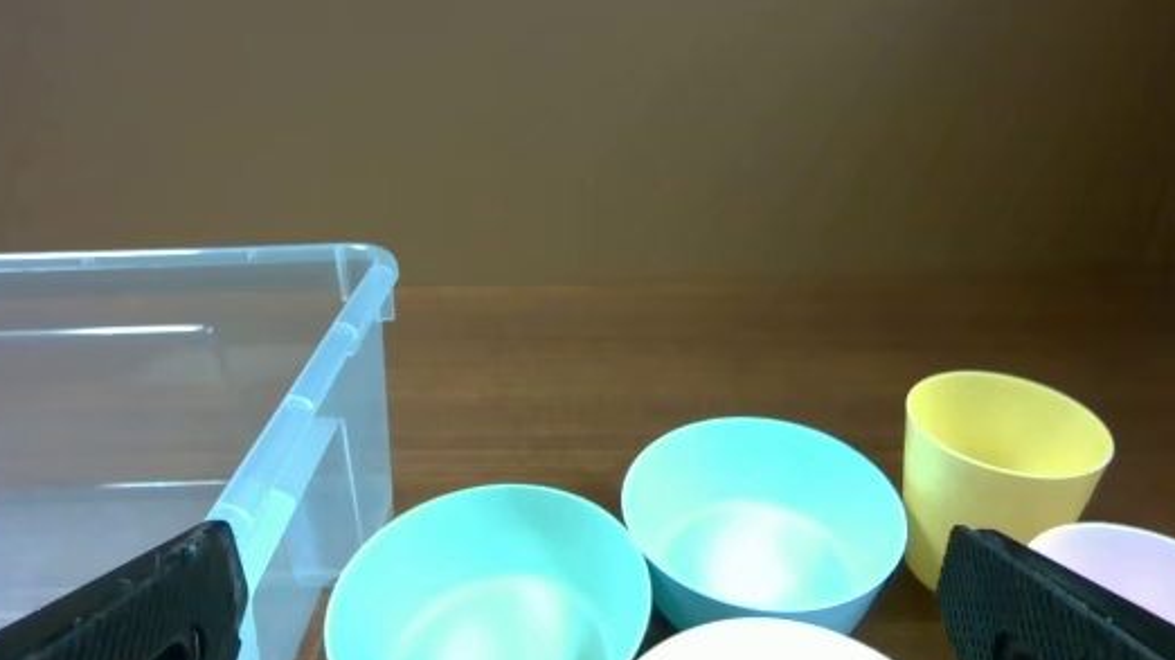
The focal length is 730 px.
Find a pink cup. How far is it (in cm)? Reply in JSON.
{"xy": [1164, 575], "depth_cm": 23.9}
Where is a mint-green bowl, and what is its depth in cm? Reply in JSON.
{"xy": [489, 609], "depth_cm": 31.6}
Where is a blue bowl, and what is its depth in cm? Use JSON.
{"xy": [764, 512], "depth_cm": 36.8}
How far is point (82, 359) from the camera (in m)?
0.358
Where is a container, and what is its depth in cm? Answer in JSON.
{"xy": [145, 388], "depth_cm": 36.5}
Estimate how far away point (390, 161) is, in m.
0.588
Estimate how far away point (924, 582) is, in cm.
33.1
